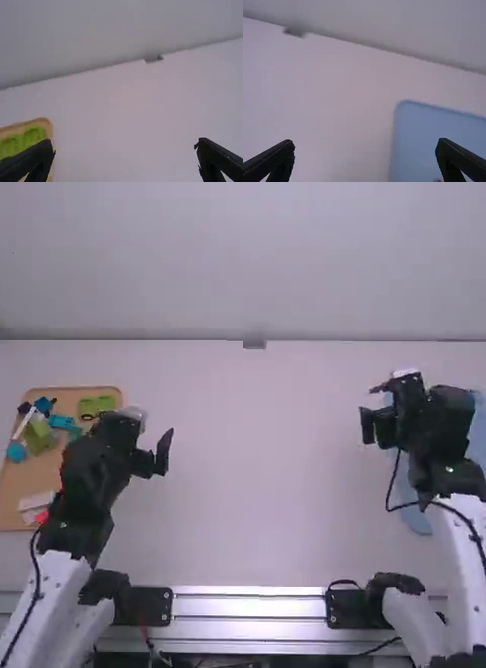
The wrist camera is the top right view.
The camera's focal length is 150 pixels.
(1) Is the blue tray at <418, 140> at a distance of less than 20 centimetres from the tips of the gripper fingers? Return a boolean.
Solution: false
